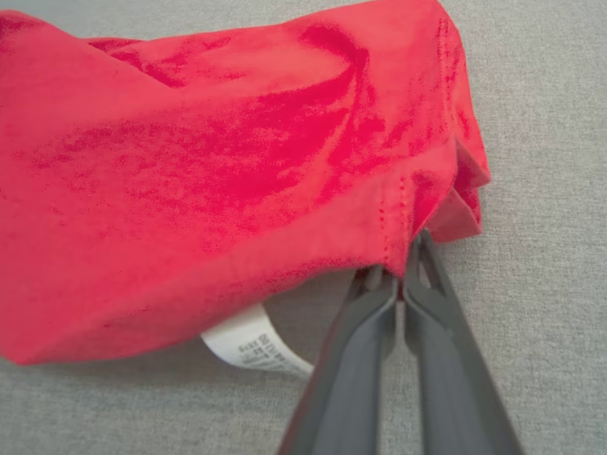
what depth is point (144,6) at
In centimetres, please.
I'd say 37.1cm.
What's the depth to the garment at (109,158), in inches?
Looks like 8.9in.
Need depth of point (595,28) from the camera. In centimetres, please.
It's 24.5cm away.
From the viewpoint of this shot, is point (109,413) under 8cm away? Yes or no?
No.
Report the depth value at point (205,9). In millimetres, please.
Roughly 347mm.
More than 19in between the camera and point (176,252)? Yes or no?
No.
